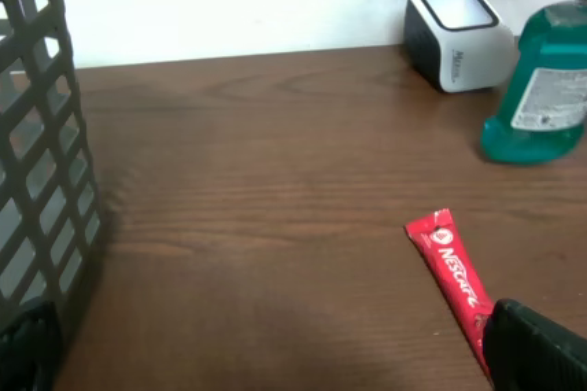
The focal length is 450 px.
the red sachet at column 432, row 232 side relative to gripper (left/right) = Right.
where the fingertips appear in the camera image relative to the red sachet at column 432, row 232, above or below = Below.
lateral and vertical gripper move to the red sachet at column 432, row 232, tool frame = Right: 4.5in and down: 4.3in.
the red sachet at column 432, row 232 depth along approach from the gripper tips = 7.5in.
